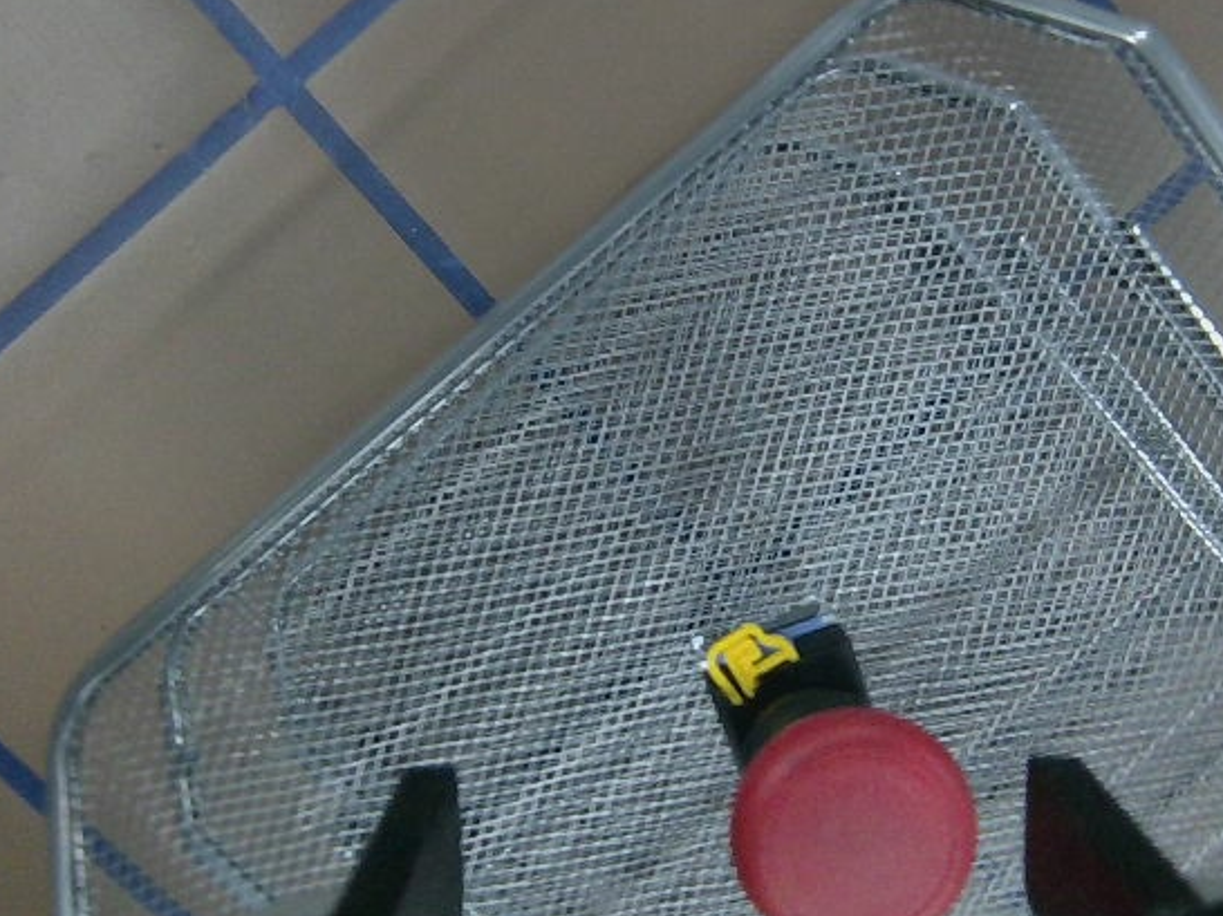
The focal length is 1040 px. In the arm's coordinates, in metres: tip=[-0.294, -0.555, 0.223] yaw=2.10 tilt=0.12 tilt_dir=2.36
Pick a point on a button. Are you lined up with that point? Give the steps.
Button: pixel (845, 816)
Going straight down, the gripper lands at: (630, 540)
Offset right in the image ≈ 0.019 m
Offset up in the image ≈ -0.009 m
Image right, in the arm's axes = (cos(yaw), sin(yaw)) = (cos(2.10), sin(2.10)) = (-0.505, 0.863)
Image up, in the arm's axes = (-sin(yaw), cos(yaw)) = (-0.863, -0.505)
Move = offset right · image right + offset up · image up = 0.019 · (-0.505, 0.863) + (-0.009) · (-0.863, -0.505) = (-0.002, 0.021) m
Goal = tip + move = (-0.294, -0.555) + (-0.002, 0.021) = (-0.296, -0.534) m
Distance to move = √((-0.002)² + 0.021²) = 0.021 m
Lined up (within 0.02 m)? 0.021 ≥ 0.02, so no
